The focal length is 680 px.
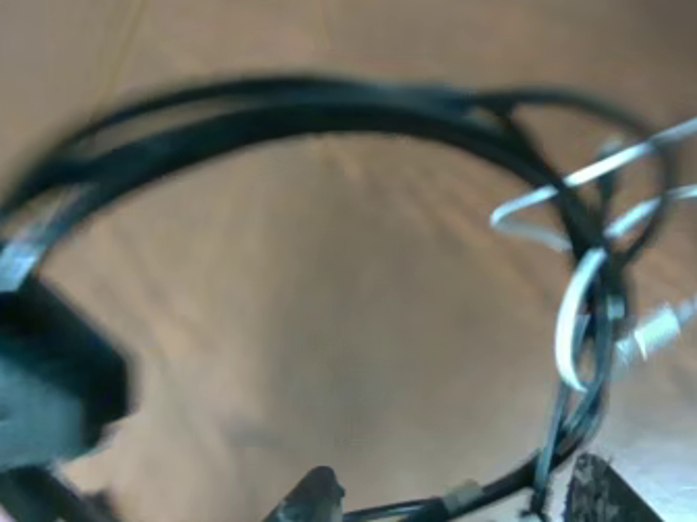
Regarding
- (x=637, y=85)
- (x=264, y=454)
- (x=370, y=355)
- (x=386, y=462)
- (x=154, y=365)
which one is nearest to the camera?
(x=637, y=85)

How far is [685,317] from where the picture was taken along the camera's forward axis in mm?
285

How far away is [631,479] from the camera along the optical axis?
0.29 metres

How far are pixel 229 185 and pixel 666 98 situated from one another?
0.39m

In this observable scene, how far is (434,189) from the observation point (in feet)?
1.37

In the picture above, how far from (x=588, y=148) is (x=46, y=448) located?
0.29m

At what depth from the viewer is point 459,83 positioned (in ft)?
1.38

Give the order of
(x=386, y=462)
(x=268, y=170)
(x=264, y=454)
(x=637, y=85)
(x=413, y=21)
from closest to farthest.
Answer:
1. (x=637, y=85)
2. (x=386, y=462)
3. (x=413, y=21)
4. (x=264, y=454)
5. (x=268, y=170)

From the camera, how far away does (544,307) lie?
34.1 centimetres

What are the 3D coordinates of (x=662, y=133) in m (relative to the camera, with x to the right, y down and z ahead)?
(0.152, -0.062, 0.311)

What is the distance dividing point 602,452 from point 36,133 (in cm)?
76.5

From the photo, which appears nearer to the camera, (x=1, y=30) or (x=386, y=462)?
(x=386, y=462)

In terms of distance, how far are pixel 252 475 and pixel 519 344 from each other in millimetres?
248

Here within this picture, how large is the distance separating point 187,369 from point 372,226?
0.775ft

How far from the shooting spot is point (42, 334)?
132mm

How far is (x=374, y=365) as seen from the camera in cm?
42.7

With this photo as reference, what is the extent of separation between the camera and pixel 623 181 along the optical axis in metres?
0.32

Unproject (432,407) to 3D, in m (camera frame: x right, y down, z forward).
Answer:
(0.050, 0.085, 0.385)

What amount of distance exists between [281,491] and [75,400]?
1.221 ft

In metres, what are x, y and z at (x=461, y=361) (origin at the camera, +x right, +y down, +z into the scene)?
(0.065, 0.057, 0.376)

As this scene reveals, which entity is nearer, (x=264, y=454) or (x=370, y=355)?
(x=370, y=355)

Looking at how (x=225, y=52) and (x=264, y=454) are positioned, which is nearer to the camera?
(x=264, y=454)

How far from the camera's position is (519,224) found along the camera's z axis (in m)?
0.36
